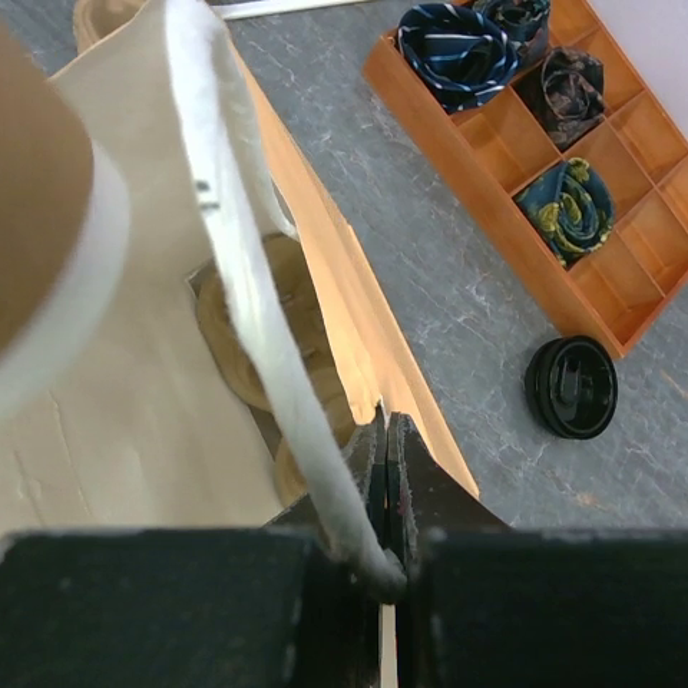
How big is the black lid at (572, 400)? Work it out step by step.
Real size ≈ 8.4 cm
Endpoints: (564, 339), (578, 437)
Size in the image = √((578 - 564)² + (437 - 339)²) = 99 px
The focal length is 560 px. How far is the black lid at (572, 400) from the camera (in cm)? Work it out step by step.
Depth = focal length · real size / size in the image = 560 · 8.4 / 99 = 47.5 cm
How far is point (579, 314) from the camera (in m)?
0.499
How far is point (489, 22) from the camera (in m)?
0.466
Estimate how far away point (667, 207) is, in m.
0.562
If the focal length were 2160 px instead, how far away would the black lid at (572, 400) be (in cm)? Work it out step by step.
Depth = focal length · real size / size in the image = 2160 · 8.4 / 99 = 183.3 cm
